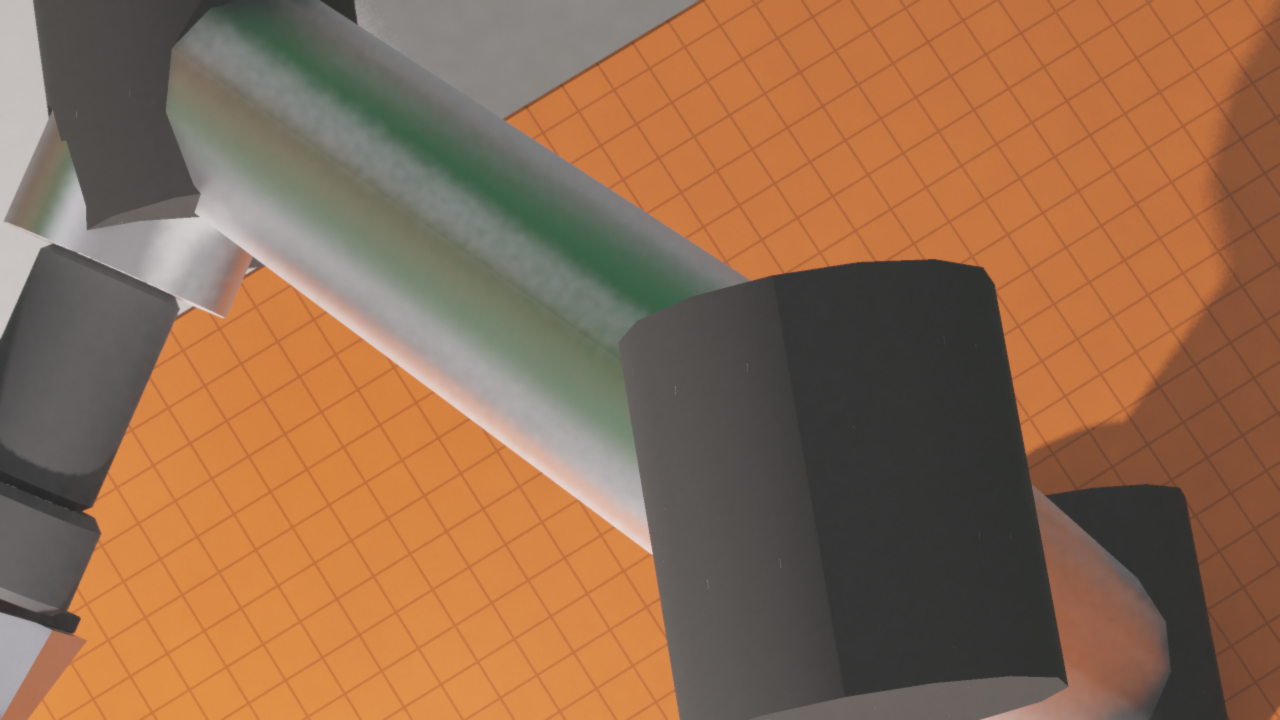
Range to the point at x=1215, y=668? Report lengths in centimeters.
147
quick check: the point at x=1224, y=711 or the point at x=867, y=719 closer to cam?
point at x=867, y=719
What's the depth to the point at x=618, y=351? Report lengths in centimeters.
112
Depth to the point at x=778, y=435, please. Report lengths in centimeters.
106
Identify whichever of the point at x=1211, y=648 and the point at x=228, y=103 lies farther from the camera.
point at x=1211, y=648
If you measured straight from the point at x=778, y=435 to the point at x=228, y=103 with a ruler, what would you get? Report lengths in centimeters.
27
